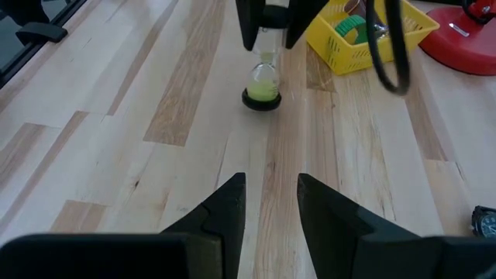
### The small sand timer located at (x=271, y=22) is where the basket located at (x=346, y=57) has to end up. Which way does it move, left or right?
1: left
2: right
1

### gripper goes 300 mm forward, fingertips past the basket located at (x=346, y=57)?
1: Yes
2: No
1

